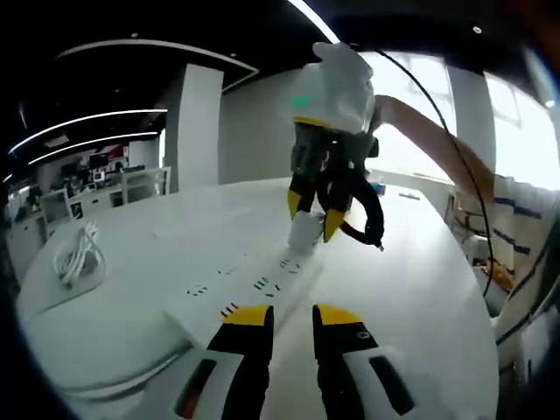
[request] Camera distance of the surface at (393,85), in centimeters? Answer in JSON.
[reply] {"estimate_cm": 157.6}
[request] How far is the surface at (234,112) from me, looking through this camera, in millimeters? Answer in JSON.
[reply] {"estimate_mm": 3146}
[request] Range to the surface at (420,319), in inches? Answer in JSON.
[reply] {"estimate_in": 5.7}
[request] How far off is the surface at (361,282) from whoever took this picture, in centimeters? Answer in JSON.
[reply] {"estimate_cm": 21.6}
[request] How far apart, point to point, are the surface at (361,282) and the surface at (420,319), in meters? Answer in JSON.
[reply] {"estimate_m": 0.094}
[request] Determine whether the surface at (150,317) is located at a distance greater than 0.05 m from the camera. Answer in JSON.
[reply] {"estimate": true}
